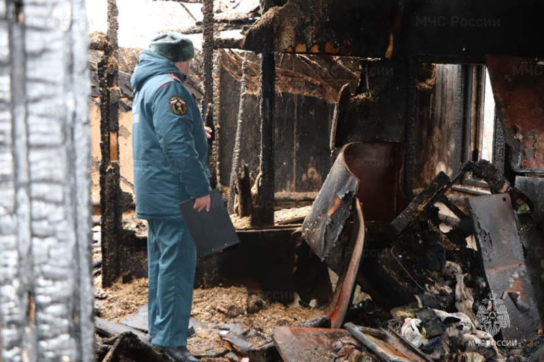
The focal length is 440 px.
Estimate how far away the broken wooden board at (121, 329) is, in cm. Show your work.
Opposite edges: (94, 324), (148, 339)
Physical span: about 38.0 cm
Span in the image = sqrt((148 - 94)^2 + (339 - 324)^2) = 56 px
Depth = focal length * physical span / span in the image = 440 * 38.0 / 56 = 298.6 cm
